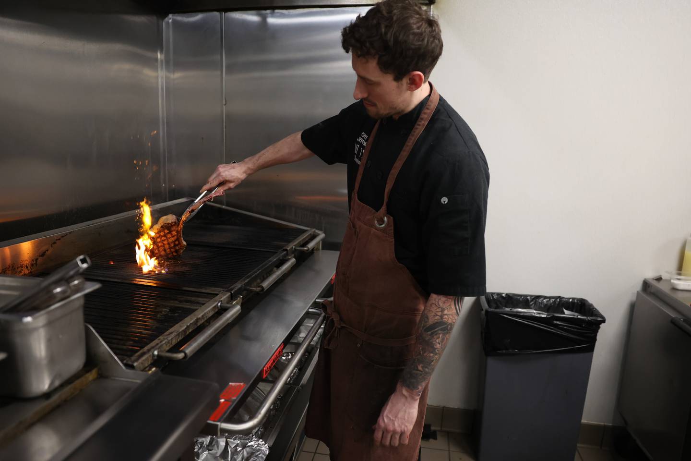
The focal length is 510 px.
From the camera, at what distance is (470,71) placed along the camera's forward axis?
2.09 m

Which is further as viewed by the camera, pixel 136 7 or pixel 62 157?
pixel 136 7

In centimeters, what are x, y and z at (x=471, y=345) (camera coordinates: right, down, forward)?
(58, 53, 235)

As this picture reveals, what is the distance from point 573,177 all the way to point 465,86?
1.93 ft

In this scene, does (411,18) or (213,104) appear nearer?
(411,18)

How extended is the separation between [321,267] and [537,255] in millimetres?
971

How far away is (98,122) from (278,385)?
1.30 meters

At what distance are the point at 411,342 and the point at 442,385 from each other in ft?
4.00

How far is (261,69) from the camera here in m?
2.27

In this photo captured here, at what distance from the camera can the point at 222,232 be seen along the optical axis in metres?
2.07

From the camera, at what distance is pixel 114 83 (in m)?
1.98

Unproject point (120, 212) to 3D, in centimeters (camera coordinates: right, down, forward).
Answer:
(-91, -7, 206)

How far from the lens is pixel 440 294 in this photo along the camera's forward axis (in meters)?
1.15

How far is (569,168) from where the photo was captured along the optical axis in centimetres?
212

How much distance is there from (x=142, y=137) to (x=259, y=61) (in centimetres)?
61

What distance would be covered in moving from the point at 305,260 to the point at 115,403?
1.20 metres

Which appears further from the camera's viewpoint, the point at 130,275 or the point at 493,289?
the point at 493,289

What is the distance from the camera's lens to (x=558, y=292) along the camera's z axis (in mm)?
2244

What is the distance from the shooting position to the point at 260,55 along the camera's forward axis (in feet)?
7.42

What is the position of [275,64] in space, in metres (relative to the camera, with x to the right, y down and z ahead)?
(-0.31, -0.73, 2.26)

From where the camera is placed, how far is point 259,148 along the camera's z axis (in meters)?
2.35

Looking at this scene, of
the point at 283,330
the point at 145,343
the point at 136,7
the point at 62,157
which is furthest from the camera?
the point at 136,7

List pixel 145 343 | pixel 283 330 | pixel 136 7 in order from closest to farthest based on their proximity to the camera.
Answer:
pixel 145 343 < pixel 283 330 < pixel 136 7
